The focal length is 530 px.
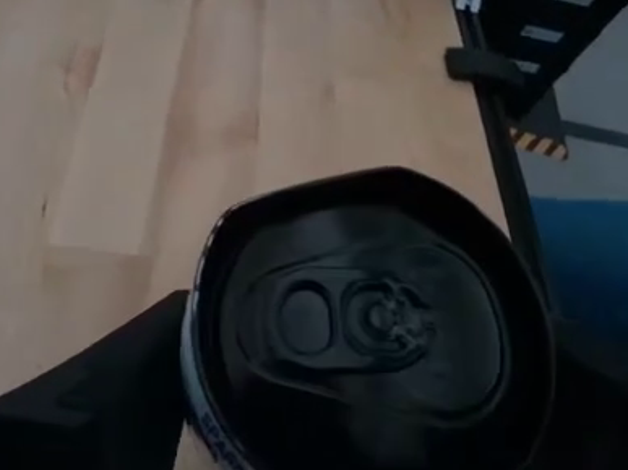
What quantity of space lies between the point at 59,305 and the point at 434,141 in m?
0.231

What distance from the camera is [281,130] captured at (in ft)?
0.983

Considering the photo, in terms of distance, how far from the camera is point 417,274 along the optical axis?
0.091 metres

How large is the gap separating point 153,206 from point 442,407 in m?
0.200

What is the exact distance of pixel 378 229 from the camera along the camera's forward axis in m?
0.092

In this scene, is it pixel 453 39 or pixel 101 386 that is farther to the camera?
pixel 453 39

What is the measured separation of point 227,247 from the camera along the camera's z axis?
0.087 meters

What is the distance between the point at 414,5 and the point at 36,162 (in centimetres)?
29.5

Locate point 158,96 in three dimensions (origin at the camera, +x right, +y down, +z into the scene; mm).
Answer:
(-86, -77, 287)

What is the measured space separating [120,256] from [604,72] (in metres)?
2.305

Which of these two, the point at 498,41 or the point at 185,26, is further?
the point at 498,41

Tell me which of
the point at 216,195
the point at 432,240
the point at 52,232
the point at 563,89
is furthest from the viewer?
the point at 563,89

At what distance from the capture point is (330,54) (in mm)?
343

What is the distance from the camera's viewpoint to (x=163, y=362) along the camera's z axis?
7.9cm

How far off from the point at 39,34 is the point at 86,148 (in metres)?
0.083

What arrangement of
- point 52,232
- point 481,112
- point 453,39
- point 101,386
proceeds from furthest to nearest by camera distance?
point 453,39 > point 481,112 > point 52,232 > point 101,386

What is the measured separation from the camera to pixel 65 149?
0.836ft

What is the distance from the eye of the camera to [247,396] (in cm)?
8.0

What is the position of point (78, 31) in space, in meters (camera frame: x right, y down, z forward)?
(-0.135, -0.117, 0.295)

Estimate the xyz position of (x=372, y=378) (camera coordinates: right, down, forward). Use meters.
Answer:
(0.009, 0.023, 0.084)

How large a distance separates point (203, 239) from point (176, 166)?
4.5 centimetres

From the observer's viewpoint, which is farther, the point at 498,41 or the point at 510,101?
the point at 498,41

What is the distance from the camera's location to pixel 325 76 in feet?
1.088
